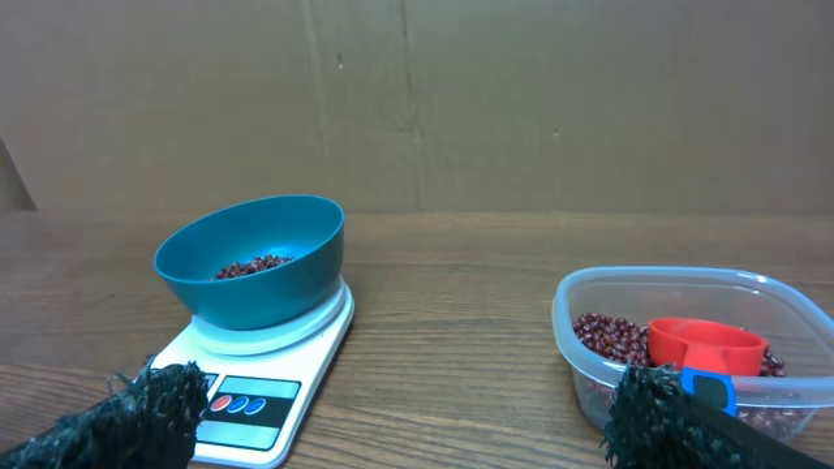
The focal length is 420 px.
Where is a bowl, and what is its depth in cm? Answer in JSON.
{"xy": [282, 226], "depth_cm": 46.1}
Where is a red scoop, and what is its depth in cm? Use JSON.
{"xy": [708, 345], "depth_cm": 25.1}
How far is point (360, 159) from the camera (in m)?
0.642
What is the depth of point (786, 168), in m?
0.511
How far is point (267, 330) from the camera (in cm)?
35.2
